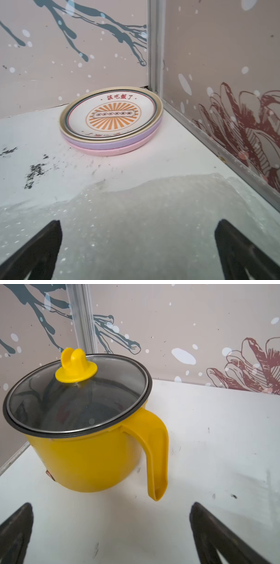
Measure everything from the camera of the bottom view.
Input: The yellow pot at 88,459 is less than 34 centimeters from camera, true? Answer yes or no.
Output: Yes.
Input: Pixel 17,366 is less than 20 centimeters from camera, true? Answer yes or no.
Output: No.
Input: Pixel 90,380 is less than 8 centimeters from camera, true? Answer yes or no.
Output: No.
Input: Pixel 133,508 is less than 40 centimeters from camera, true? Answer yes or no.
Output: Yes.
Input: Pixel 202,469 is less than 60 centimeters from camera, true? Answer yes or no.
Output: Yes.
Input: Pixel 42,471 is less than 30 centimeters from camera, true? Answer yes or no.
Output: Yes.
